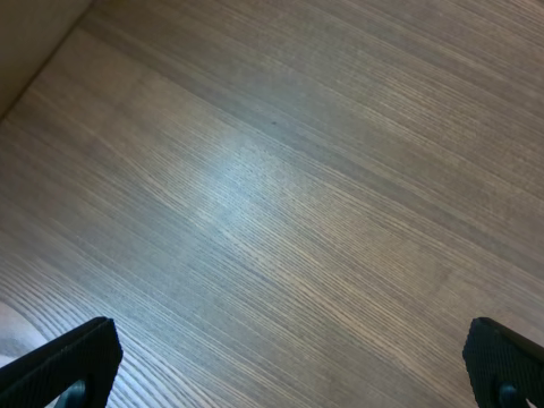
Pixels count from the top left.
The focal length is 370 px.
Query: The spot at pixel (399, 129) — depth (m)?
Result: Around 0.36 metres
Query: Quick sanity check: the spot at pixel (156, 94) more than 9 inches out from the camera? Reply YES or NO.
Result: YES
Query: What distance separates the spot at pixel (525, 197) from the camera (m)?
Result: Around 0.33 metres
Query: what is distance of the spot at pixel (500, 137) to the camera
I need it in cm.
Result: Around 34 centimetres
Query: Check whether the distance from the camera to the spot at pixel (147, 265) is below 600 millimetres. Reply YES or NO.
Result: YES
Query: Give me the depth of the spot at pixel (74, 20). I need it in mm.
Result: Around 418 millimetres
